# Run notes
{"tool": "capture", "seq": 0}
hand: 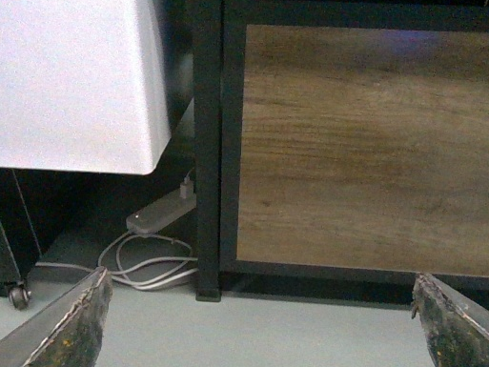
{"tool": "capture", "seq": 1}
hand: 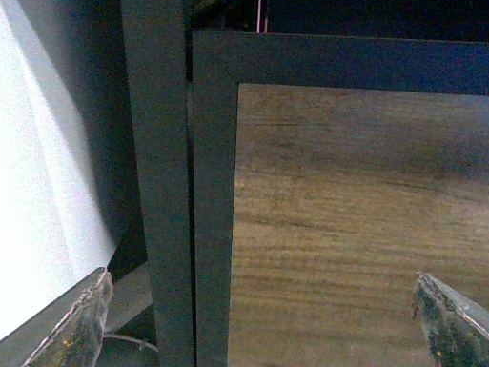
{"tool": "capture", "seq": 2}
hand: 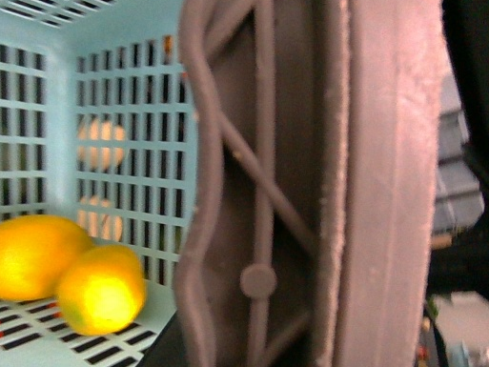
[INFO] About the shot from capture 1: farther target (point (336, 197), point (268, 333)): Point (268, 333).
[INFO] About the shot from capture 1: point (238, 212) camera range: 280 mm.
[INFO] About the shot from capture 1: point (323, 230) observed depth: 287 mm.
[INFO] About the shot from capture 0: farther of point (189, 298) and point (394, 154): Point (189, 298).
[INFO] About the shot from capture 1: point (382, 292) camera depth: 315 mm.
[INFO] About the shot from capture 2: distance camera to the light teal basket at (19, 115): 310 mm.
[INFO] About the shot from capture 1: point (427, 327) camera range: 95 mm.
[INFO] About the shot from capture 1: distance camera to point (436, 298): 92 mm.
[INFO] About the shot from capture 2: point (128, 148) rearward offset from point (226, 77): 236 mm.
